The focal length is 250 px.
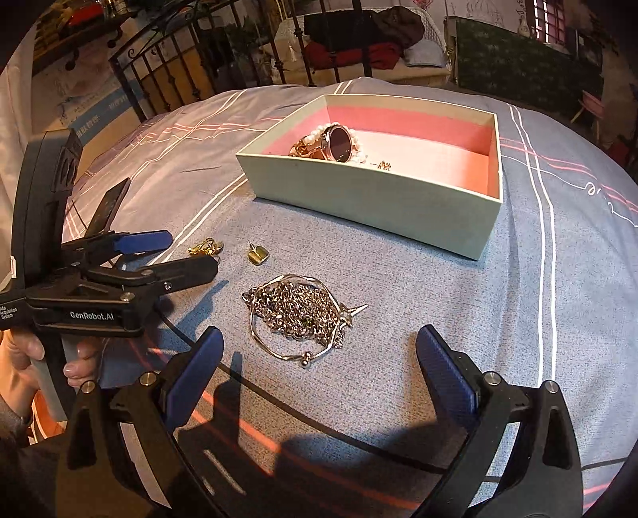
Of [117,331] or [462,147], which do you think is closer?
[117,331]

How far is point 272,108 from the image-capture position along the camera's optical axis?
40.1 centimetres

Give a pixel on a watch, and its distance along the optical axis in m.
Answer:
[339,144], 0.212 m

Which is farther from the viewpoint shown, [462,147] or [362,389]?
[462,147]

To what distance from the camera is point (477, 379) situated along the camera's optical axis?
62 millimetres

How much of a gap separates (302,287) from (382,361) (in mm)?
65

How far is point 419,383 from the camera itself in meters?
0.100

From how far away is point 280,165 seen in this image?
171 mm

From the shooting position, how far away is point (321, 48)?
107.3cm

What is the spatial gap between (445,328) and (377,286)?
0.047 meters

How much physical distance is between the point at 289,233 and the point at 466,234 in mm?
121

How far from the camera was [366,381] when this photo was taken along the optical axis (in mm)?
106

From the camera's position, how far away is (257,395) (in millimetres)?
109

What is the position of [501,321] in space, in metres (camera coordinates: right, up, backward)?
(0.106, -0.037, -0.108)

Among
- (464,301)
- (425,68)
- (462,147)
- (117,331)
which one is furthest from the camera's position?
(425,68)

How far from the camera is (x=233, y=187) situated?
0.827 feet

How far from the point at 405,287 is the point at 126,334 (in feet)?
0.497

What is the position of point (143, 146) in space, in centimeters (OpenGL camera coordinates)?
(-49.8, 31.7, -51.4)
